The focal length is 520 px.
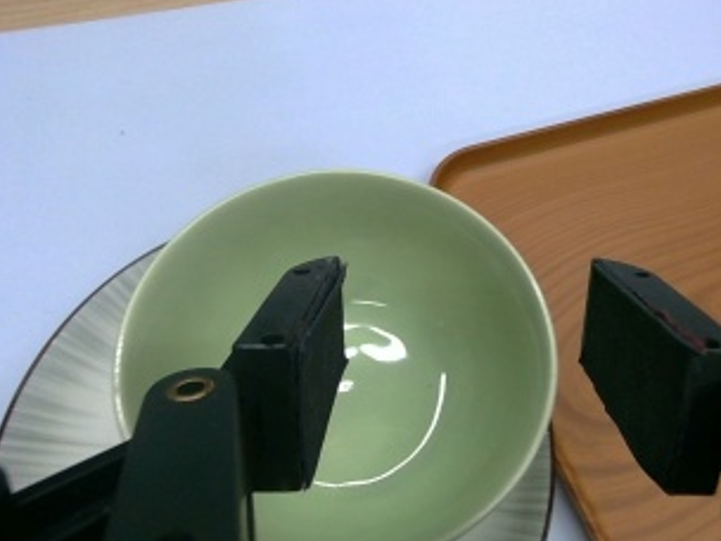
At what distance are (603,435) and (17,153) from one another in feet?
0.993

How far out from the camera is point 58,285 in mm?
235

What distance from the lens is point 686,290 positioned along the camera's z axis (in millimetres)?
226

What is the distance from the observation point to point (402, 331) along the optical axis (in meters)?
0.208

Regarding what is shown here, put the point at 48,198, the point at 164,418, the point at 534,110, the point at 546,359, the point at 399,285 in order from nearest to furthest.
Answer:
1. the point at 164,418
2. the point at 546,359
3. the point at 399,285
4. the point at 48,198
5. the point at 534,110

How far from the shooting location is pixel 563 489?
185 mm

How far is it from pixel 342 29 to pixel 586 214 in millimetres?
187

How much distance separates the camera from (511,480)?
0.127m

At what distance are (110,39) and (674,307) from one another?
0.334m

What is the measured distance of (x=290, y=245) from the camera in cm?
18.7

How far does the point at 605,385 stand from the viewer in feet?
0.300

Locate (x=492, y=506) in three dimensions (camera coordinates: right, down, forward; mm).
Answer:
(33, 58, 124)

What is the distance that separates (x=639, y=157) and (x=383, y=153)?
14.1 centimetres

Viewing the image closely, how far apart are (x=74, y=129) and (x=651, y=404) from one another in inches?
11.54

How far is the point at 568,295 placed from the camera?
22.6cm

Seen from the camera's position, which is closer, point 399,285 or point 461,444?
point 461,444

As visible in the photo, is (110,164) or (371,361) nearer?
(371,361)

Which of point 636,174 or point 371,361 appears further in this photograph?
point 636,174

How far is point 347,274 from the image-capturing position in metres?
0.199

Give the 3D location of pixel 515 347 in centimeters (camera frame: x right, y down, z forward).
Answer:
(4.9, 2.5, 15.9)

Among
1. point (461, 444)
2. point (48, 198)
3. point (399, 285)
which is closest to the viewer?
point (461, 444)

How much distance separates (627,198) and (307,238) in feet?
0.566

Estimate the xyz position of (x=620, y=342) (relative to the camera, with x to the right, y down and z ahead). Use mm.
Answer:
(46, 13, 86)
